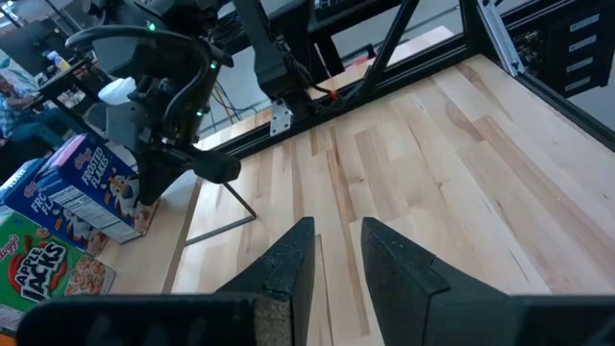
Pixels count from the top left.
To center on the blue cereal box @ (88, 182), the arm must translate left.
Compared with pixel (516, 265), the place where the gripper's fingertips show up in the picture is higher.
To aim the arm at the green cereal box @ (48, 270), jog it 260 mm to the left and 130 mm down.
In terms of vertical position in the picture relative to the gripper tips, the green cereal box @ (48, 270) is further down.
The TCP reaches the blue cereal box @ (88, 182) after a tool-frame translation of 261 mm to the left, 70 mm down and 227 mm forward.
